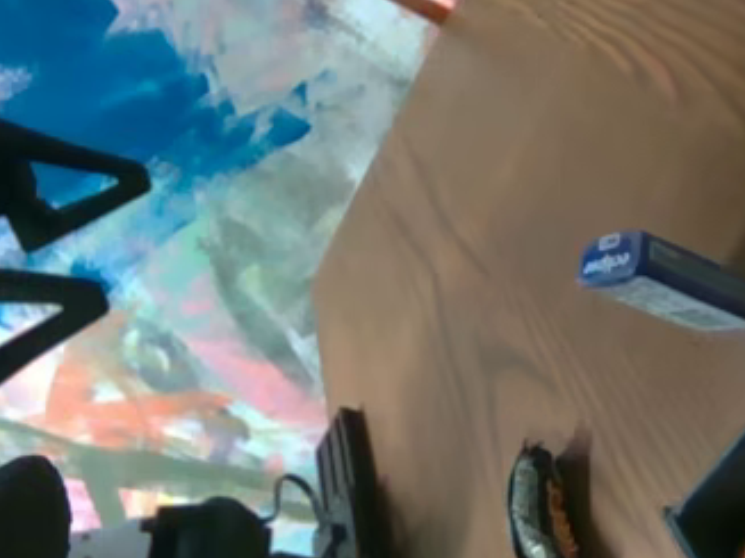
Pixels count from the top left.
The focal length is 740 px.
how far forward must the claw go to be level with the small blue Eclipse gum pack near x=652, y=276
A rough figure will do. About 8 inches, forward only.
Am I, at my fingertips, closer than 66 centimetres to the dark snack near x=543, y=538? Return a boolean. True
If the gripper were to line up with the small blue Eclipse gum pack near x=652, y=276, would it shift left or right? From what I can see, right.
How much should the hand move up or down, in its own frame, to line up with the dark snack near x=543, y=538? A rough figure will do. The up/down move of the end effector in its own frame that lines it up with the dark snack near x=543, y=538 is 9 inches down.
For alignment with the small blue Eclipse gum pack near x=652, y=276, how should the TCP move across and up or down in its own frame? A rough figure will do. The gripper should go 4 inches right and 3 inches down.
